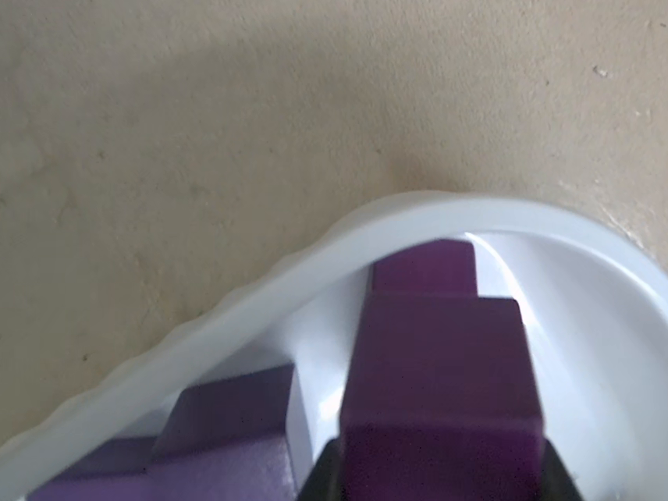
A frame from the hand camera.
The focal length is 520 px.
### I need to know if the purple cube located at 435,382 is closer than 20 centimetres to the camera.
Yep

### What's the range from the camera to the surface at 601,457?
Roughly 16.6 centimetres from the viewpoint.

### What's the 3D distance the binned purple bricks located at 218,456 to the purple cube located at 435,382?
Looks like 7.0 centimetres.

### Compute the norm of the vector from the surface at 601,457 to the surface at 292,177.
Around 12.8 centimetres, point to point.

### What's the distance to the surface at 369,133 from the camera position?
Depth: 14.1 centimetres.

